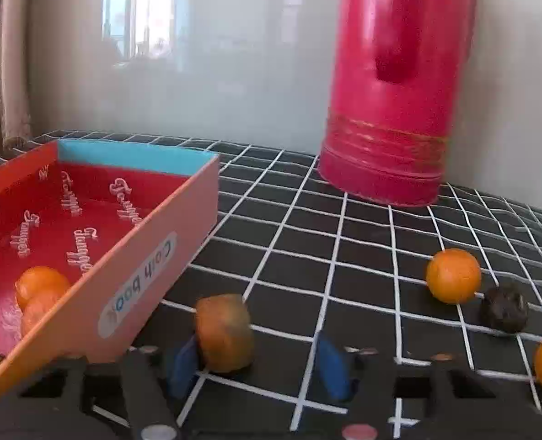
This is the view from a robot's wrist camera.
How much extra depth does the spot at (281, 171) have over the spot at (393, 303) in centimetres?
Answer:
19.0
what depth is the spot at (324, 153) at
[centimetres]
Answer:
38.2
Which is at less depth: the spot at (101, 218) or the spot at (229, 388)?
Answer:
spot at (229, 388)
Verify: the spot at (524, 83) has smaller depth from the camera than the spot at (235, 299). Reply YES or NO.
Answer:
NO
